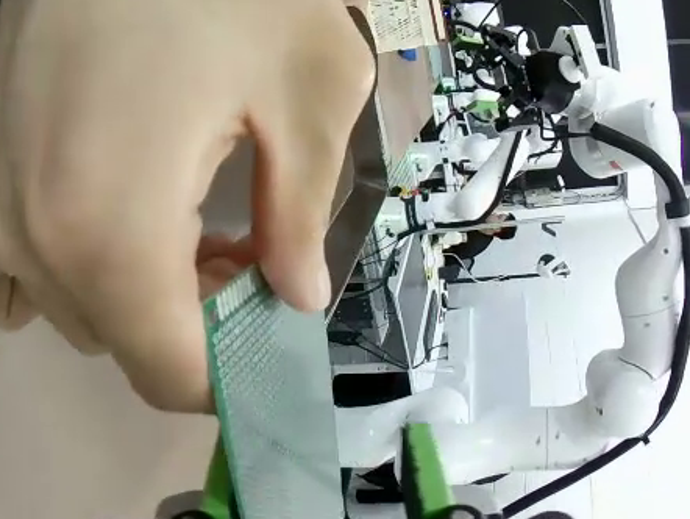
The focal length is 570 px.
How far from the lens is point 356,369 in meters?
2.221

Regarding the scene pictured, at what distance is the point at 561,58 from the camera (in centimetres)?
69.8

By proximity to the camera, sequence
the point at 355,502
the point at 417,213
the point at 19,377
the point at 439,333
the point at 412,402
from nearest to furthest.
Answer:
the point at 19,377
the point at 412,402
the point at 417,213
the point at 439,333
the point at 355,502

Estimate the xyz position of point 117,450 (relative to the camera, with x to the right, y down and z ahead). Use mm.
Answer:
(-219, 184, 493)

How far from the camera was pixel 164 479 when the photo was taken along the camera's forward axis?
0.558 m

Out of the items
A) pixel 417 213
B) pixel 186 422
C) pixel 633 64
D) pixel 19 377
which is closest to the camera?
pixel 19 377

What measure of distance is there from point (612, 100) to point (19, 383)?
792 millimetres

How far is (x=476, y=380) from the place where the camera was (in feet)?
7.108

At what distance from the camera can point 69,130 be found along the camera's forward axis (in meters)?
0.109

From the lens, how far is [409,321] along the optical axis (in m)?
2.148

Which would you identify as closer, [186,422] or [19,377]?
[19,377]

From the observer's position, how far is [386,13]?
66.37 inches

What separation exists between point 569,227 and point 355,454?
434.2cm

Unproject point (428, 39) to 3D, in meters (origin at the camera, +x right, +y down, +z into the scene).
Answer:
(0.285, -0.745, 1.807)

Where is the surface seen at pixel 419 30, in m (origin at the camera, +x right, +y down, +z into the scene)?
(0.250, -0.763, 1.771)

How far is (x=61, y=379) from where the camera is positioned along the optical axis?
1.436ft

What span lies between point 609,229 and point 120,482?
4.822 metres

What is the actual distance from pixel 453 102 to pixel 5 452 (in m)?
3.521

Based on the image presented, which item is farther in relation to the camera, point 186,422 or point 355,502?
point 355,502

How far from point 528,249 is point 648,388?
3931 millimetres

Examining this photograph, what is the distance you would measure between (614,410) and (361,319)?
137.4 centimetres

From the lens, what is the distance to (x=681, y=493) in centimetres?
245.2

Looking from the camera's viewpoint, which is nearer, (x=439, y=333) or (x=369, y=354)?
(x=369, y=354)
